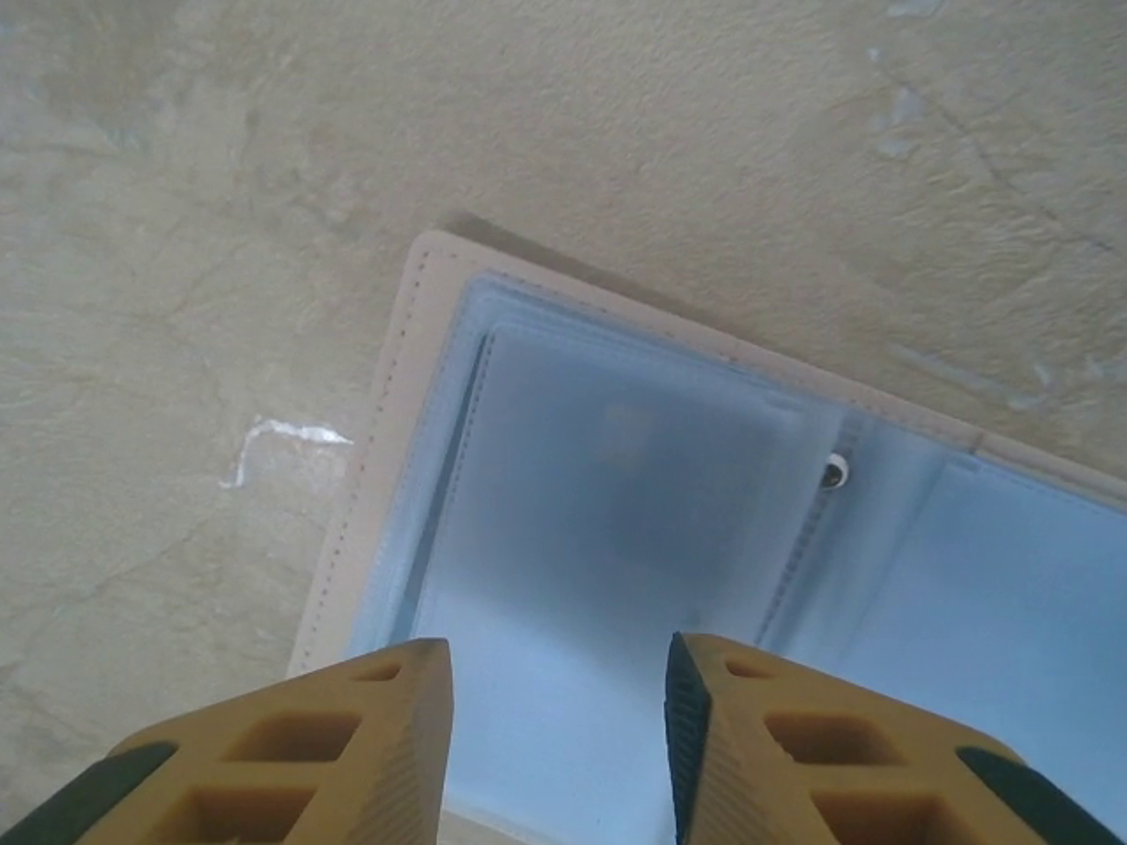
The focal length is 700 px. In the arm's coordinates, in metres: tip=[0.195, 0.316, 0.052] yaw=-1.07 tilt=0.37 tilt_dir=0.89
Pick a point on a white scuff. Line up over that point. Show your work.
White scuff: at (319, 435)
Where the gripper would land: (592, 582)
Offset right in the picture ≈ -0.055 m
Offset up in the picture ≈ 0.026 m
Picture right, in the arm's axes = (cos(yaw), sin(yaw)) = (cos(-1.07), sin(-1.07)) = (0.480, -0.877)
Picture up, in the arm's axes = (-sin(yaw), cos(yaw)) = (0.877, 0.480)
Move = offset right × picture right + offset up × picture up = -0.055 × (0.480, -0.877) + 0.026 × (0.877, 0.480) = (-0.004, 0.061) m
Goal = tip + move = (0.195, 0.316) + (-0.004, 0.061) = (0.191, 0.377) m
Distance to move = √((-0.004)² + 0.061²) = 0.061 m
Already lined up (within 0.02 m)? 0.061 ≥ 0.02, so no
